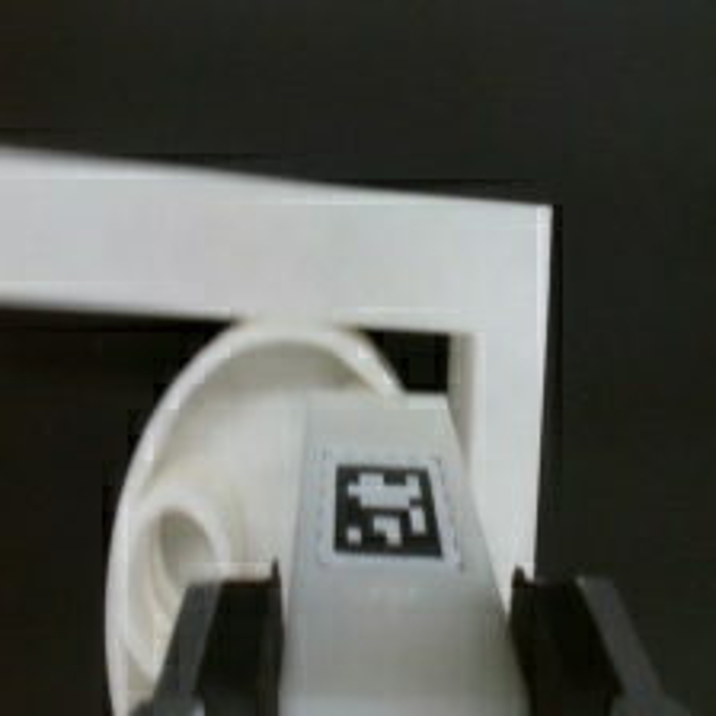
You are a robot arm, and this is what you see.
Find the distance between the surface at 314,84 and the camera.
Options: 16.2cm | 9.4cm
16.2cm
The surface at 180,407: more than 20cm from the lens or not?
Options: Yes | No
No
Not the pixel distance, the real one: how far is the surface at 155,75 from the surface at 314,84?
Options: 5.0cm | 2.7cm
5.0cm
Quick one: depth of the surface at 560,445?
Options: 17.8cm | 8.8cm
17.8cm
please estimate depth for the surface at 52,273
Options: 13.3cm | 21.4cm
13.3cm
